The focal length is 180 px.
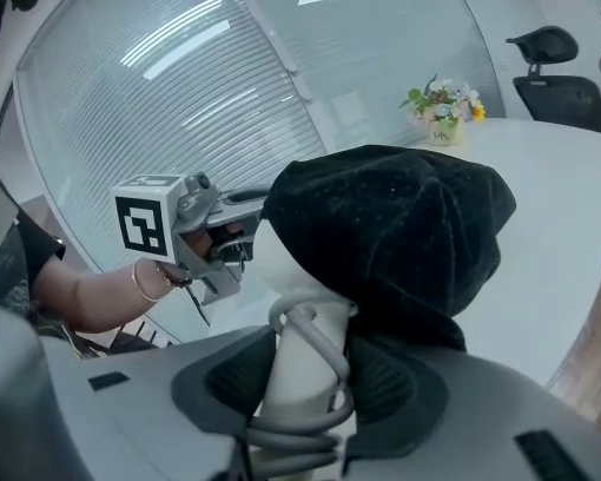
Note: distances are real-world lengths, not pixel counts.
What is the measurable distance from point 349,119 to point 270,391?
0.65 meters

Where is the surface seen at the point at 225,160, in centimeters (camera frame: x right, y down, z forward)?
(-23.4, -24.4, 50.4)

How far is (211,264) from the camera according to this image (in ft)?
0.53

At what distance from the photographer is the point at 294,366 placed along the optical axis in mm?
76

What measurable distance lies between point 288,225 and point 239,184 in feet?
1.69

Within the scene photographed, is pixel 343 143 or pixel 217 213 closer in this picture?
pixel 217 213

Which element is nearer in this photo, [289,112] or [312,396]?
[312,396]

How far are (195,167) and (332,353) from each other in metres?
0.62

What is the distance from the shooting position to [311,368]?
0.07 metres

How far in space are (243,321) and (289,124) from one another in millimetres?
528

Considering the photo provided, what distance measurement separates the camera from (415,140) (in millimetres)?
537

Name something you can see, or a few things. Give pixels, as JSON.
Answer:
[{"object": "black office chair", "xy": [566, 91]}]

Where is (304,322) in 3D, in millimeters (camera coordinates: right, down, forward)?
(2, 40, 82)

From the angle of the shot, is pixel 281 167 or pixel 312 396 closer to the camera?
pixel 312 396

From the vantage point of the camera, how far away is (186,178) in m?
0.16

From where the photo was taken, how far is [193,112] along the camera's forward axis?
0.42 m

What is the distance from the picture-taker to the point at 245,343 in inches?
2.82

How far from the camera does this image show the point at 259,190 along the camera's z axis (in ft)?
0.66
